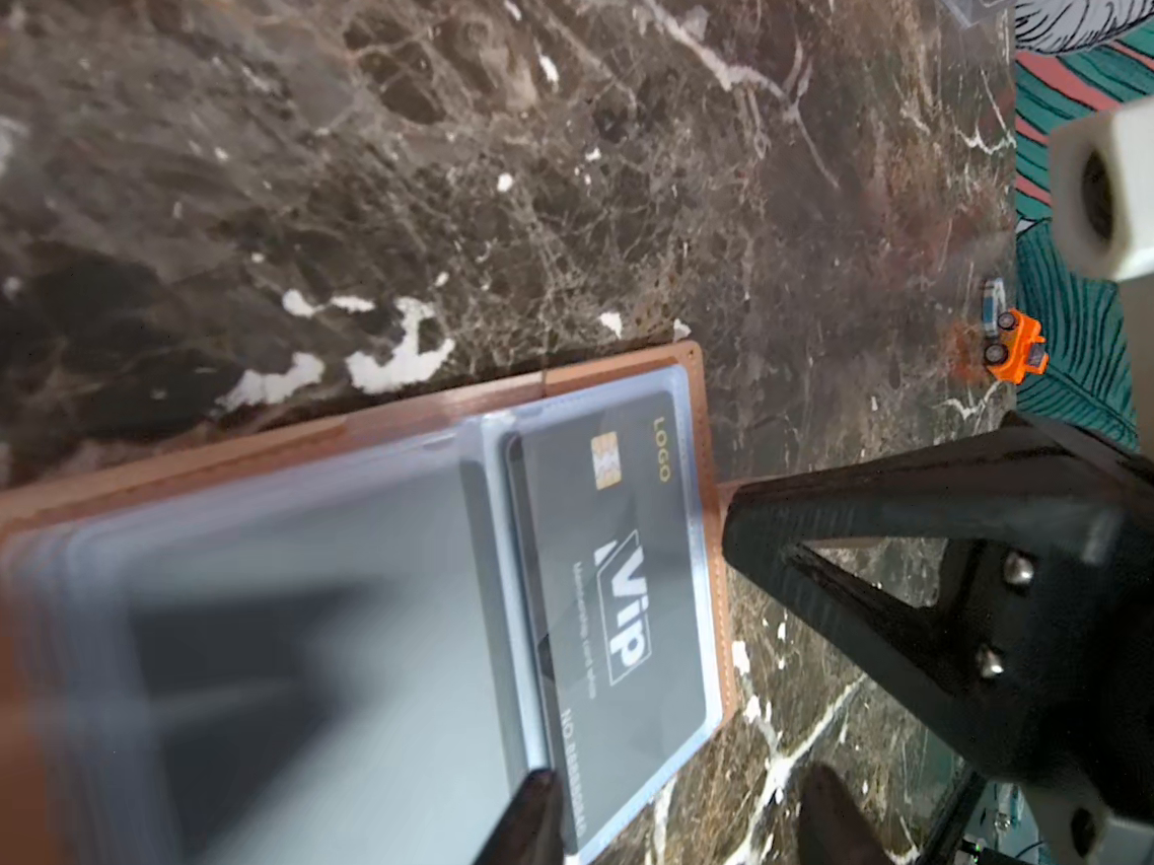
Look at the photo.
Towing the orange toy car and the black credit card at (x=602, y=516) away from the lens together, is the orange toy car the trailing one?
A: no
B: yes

A

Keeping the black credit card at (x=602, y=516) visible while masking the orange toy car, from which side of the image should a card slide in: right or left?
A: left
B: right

B

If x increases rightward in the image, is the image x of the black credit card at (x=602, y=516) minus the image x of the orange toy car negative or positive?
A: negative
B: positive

A

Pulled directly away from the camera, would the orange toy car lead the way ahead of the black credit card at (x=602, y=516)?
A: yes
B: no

A

